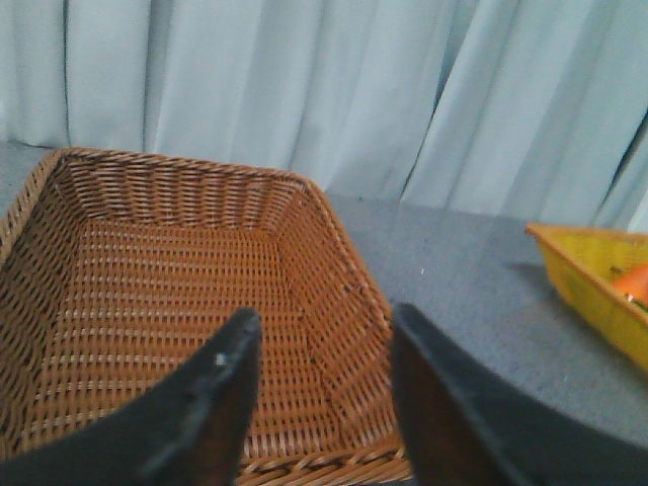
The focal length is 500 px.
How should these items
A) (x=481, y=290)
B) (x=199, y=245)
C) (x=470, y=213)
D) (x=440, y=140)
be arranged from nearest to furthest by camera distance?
(x=199, y=245) → (x=481, y=290) → (x=440, y=140) → (x=470, y=213)

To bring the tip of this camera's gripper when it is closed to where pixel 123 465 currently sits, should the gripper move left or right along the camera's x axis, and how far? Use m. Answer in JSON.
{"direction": "left", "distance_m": 0.021}

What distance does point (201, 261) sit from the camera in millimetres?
425

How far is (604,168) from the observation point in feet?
2.50

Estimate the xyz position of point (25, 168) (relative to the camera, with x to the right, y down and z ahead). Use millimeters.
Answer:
(-304, -55, 514)

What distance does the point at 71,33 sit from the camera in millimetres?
527

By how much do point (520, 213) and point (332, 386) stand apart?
545 mm

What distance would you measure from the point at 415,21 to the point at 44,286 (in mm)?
465

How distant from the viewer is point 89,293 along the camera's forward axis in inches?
14.00

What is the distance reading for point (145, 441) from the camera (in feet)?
0.19

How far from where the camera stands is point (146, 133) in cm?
60.2

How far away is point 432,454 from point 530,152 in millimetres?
690

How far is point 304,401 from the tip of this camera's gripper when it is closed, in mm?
215

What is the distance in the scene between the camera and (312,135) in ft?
2.13

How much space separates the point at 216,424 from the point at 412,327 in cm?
4.3

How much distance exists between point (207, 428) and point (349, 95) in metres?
0.58

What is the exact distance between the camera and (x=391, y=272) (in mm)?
516

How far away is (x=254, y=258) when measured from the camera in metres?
0.45

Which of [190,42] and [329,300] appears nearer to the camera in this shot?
[329,300]

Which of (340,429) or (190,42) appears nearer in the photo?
(340,429)

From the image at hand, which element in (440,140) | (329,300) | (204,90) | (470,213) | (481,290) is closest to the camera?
(329,300)

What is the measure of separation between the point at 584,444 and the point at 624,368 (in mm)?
479

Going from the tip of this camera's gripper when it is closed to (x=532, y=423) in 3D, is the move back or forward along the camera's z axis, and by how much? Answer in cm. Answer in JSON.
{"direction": "back", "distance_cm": 5.1}

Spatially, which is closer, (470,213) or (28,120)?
(28,120)

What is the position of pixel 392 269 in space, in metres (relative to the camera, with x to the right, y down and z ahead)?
(0.071, 0.049, 0.522)

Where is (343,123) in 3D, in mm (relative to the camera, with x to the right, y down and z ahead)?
(24, -127, 634)

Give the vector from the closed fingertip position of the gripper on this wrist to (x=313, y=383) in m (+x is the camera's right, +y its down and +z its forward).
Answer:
(-0.007, 0.073, 0.214)
